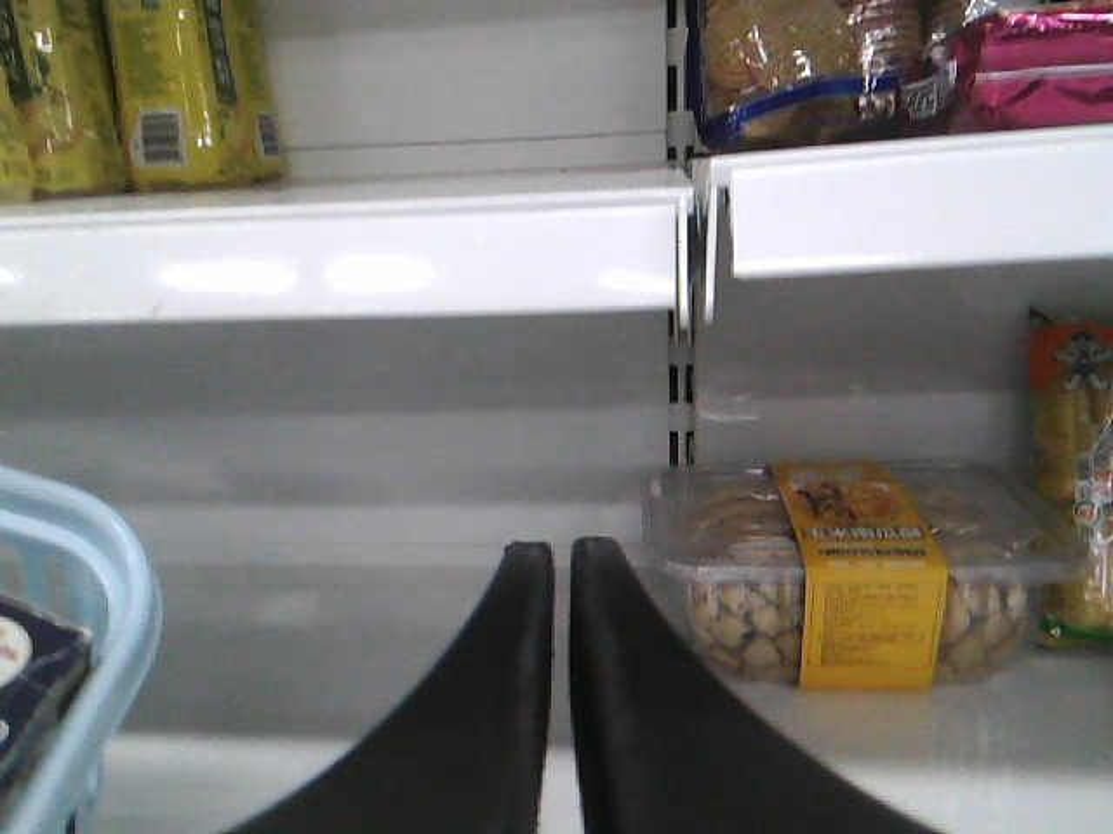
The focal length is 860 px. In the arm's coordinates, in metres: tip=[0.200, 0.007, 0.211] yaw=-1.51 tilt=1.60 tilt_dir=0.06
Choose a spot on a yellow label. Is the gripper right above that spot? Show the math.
Yellow label: at (837, 575)
Going straight down, the gripper lands: below the image
Error right in the image ≈ 0.140 m
Error up in the image ≈ 0.291 m
Image right, in the arm's axes = (cos(yaw), sin(yaw)) = (cos(-1.51), sin(-1.51)) = (0.061, -0.998)
Image up, in the arm's axes = (-sin(yaw), cos(yaw)) = (0.998, 0.061)
Move = error right * image right + error up * image up = 0.140 * (0.061, -0.998) + 0.291 * (0.998, 0.061) = (0.299, -0.122) m
Target = tip + move = (0.200, 0.007) + (0.299, -0.122) = (0.499, -0.115) m
Distance to move = sqrt(0.299^2 + (-0.122)^2) = 0.323 m
Lined up (within 0.02 m)? 0.323 >= 0.02, so no
